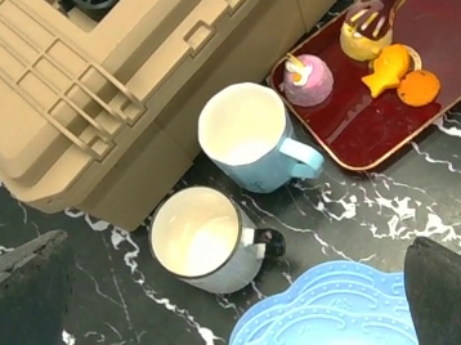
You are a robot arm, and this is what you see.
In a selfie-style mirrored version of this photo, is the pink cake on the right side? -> no
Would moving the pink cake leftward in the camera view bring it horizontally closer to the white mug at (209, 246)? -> yes
